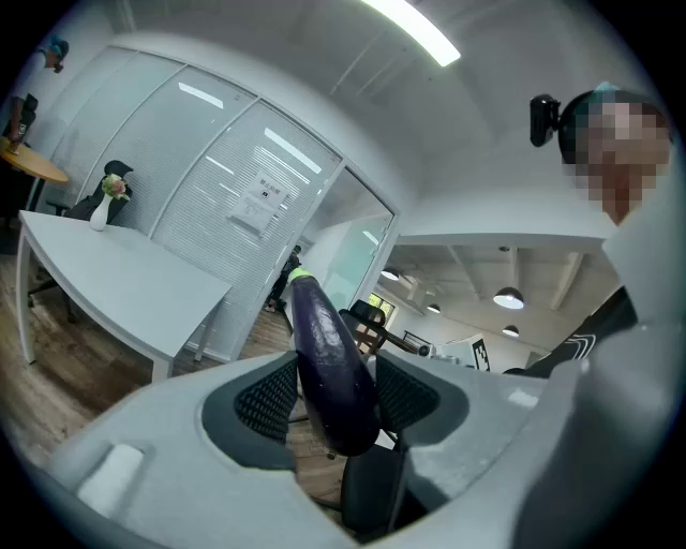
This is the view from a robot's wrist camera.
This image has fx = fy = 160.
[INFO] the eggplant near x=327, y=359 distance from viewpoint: 10.1 cm
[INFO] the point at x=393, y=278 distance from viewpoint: 507.1 cm
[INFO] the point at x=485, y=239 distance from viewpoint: 131.2 cm
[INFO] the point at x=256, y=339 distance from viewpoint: 203.3 cm
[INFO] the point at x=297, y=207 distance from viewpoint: 143.6 cm
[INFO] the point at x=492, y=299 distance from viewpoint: 463.2 cm
